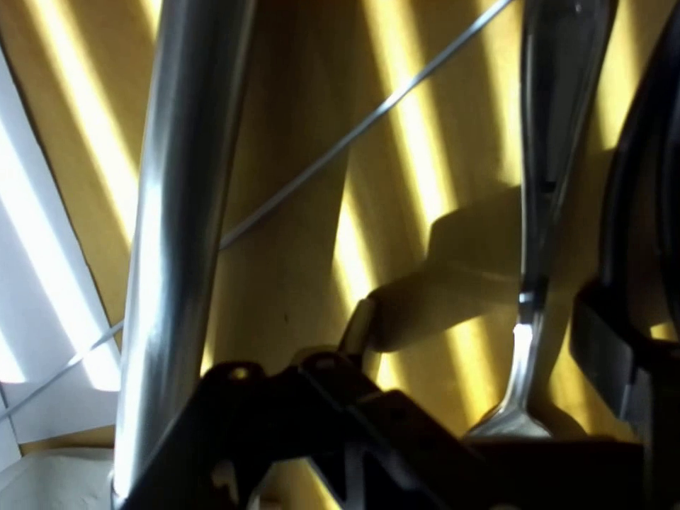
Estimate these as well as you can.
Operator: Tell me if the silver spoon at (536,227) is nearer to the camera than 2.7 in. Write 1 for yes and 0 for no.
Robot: 0
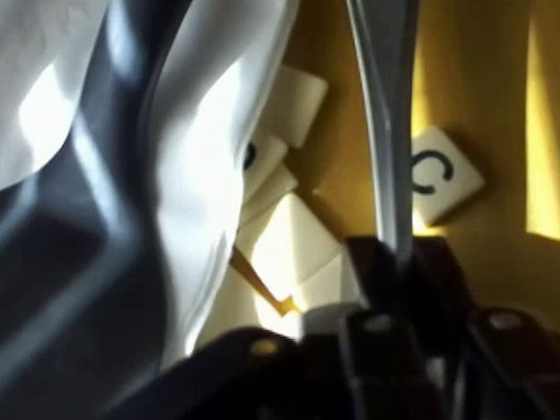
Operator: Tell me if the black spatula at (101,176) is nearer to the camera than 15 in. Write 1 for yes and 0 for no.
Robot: 1
